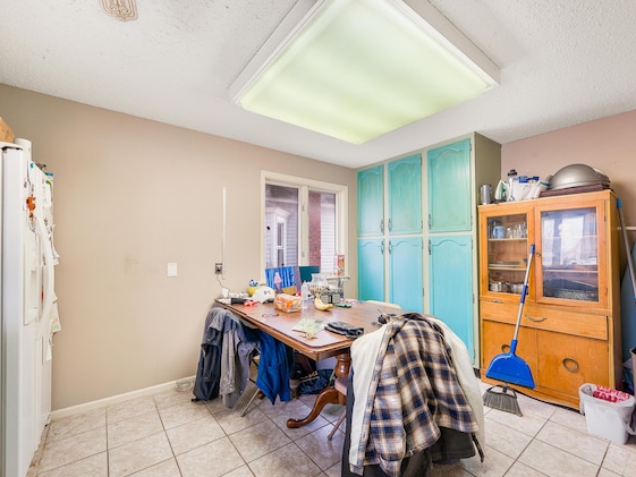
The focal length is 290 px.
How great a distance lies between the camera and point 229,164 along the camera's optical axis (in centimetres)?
310

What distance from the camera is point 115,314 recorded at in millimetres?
2471

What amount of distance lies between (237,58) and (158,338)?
2.39m

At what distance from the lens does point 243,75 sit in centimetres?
190

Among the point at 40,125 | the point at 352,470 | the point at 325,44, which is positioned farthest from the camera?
the point at 40,125

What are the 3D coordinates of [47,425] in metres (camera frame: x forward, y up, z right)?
(2.12, -1.35, -1.94)

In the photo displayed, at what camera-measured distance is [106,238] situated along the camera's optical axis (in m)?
2.45

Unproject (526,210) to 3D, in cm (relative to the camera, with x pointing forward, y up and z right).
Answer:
(262, 26, 192)

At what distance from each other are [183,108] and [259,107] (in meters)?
0.78

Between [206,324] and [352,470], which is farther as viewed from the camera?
[206,324]

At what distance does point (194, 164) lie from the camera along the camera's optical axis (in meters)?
2.89

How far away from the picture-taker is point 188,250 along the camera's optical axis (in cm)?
284

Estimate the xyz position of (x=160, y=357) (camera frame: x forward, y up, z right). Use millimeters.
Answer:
(2662, -1083, -1429)

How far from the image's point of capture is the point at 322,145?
10.9 ft

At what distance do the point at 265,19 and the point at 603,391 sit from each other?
10.9 ft

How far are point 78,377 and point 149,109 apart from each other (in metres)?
2.24

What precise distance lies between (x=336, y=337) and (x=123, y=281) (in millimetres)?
1962

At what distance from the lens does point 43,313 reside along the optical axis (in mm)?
1594

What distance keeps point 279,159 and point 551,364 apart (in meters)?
3.34

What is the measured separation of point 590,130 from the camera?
2.65 meters

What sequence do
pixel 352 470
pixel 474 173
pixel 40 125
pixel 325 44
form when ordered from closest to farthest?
pixel 352 470, pixel 325 44, pixel 40 125, pixel 474 173

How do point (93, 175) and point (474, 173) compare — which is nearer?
point (93, 175)

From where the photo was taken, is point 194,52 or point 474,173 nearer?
point 194,52
